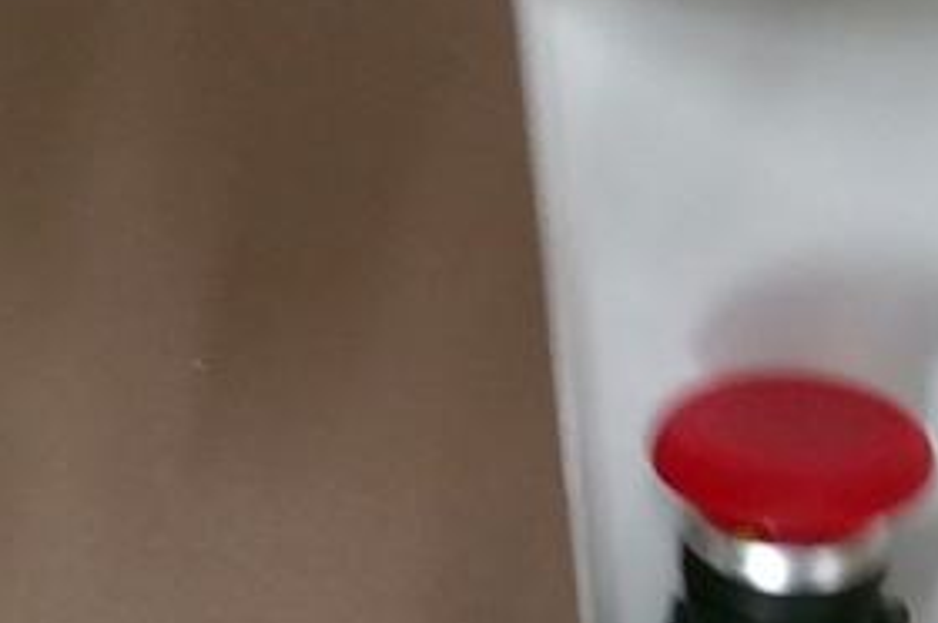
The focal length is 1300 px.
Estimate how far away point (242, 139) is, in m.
0.334
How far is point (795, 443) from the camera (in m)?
0.185
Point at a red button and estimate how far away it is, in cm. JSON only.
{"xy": [788, 457], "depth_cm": 18.3}
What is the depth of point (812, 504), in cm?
18.1
